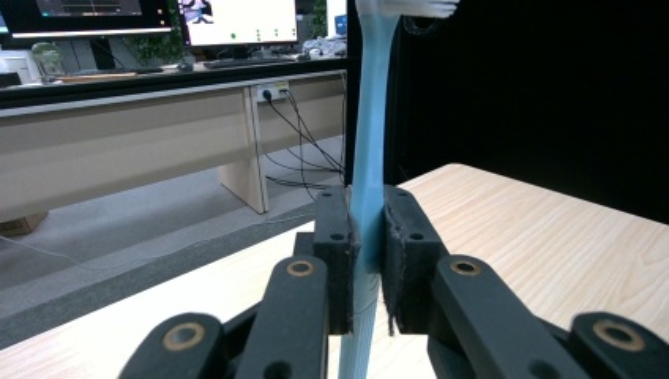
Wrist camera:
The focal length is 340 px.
Q: Judge whether the spot at pixel (221, 237) lies more than 4 m away from the camera.
A: No
Q: Judging from the image, how far is the spot at pixel (221, 237) from the spot at pixel (22, 122)? (in m) A rough figure will do.
A: Around 0.9 m
Q: Estimate how far from the lens the spot at pixel (269, 165) is. (in m) A rough figure will do.
A: Around 2.4 m
Q: Find the distance between the spot at pixel (608, 229) and the camera. (in m) A rough figure will do.
A: Around 0.5 m
Q: At what distance from the camera does the spot at pixel (171, 15) appear? (in m) A rough figure will do.
A: Around 1.9 m
Q: How far is the spot at pixel (22, 122) beyond the spot at pixel (635, 266) as seen from the camera? (in m) A rough figure will do.
A: Around 0.8 m
Q: How far does the spot at pixel (33, 157) lie from the point of view of this shot? (in m) A rough figure will do.
A: Around 1.2 m
